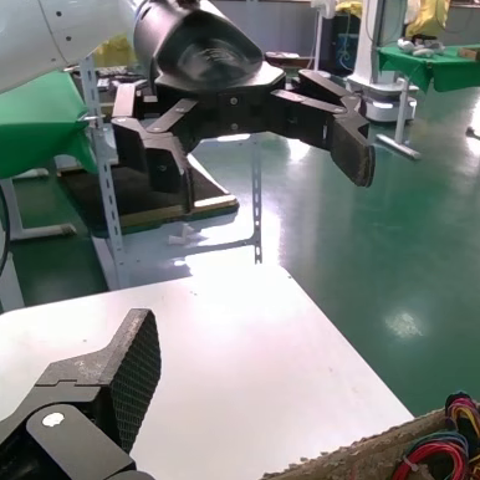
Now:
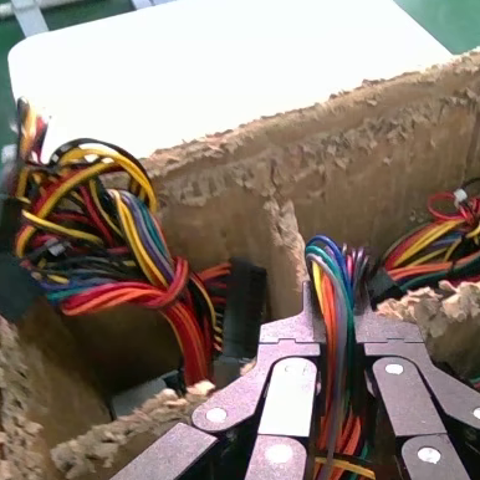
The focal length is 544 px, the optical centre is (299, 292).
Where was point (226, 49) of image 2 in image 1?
[175, 335]
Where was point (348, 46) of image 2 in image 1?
[274, 339]
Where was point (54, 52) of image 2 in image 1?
[27, 326]
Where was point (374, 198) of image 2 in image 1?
out of view
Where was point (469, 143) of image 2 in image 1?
out of view
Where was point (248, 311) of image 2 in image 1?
out of view
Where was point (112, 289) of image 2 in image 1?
out of view
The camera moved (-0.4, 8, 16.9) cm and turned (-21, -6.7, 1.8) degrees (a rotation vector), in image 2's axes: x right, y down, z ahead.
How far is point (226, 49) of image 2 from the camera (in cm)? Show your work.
Match in image 1: (175, 335)
Lens distortion: small
Without the rotation = (175, 335) rotated by (21, 6.7, -1.8) degrees = (236, 135)
Disparity in y = 135 − 49 = 86 px
Pixels from centre = 135 − 292 = -157 px
Depth = (focal length × move down − pixels from centre × move ahead) / disparity = (544 × 8 − (-157) × 16.9) / 86 = (4352 − (-2653.3)) / 86 = 7005.3 / 86 = 81.5 cm
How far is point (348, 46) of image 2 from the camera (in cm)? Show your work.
Match in image 1: (274, 339)
Lens distortion: small
Without the rotation = (274, 339) rotated by (21, 6.7, -1.8) degrees = (337, 135)
Disparity in y = 135 − 46 = 89 px
Pixels from centre = 135 − 292 = -157 px
Depth = (focal length × move down − pixels from centre × move ahead) / disparity = (544 × 8 − (-157) × 16.9) / 89 = (4352 − (-2653.3)) / 89 = 7005.3 / 89 = 78.7 cm
